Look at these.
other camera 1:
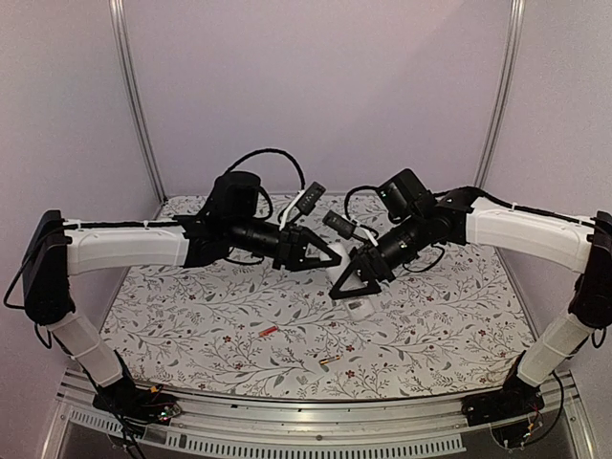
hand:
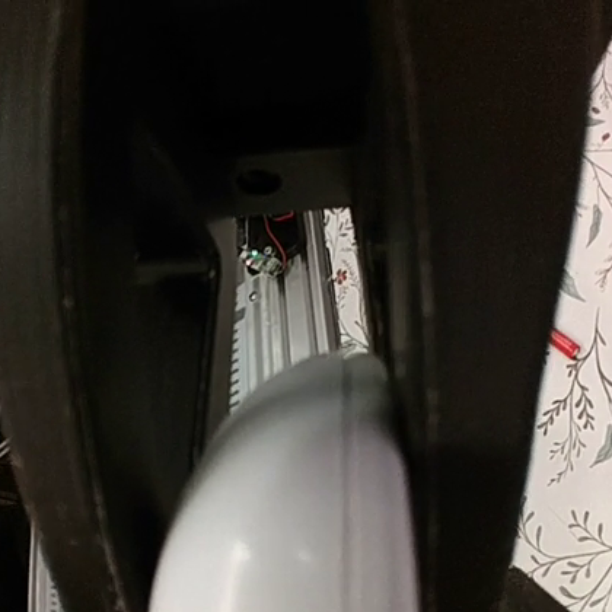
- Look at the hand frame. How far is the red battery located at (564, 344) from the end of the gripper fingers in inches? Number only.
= 9.9
